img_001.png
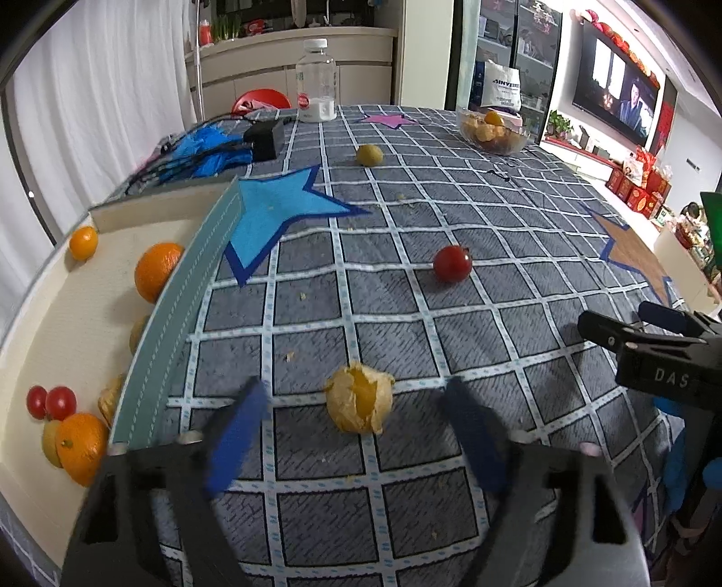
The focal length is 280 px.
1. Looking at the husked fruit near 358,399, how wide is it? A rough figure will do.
25mm
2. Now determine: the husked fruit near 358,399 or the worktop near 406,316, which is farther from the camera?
the worktop
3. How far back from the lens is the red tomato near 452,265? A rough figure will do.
149mm
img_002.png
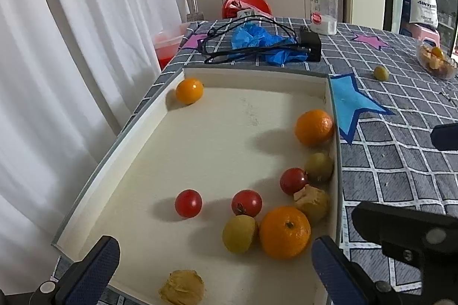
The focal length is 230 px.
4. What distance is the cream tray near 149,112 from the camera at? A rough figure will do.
258mm
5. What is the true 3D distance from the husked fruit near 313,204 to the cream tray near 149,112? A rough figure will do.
204mm
